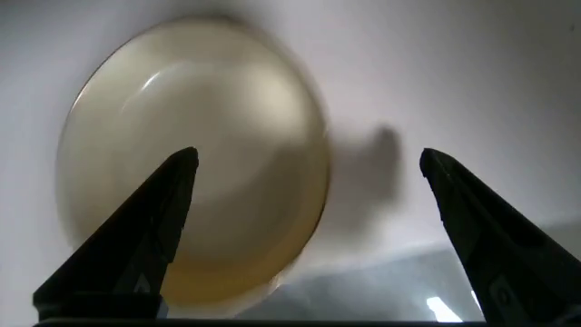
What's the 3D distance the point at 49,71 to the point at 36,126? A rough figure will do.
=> My estimate is 4 cm.
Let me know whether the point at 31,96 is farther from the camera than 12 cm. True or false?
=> true
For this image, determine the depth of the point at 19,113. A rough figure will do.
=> I'd say 21 cm.
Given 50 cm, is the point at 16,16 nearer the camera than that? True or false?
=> true
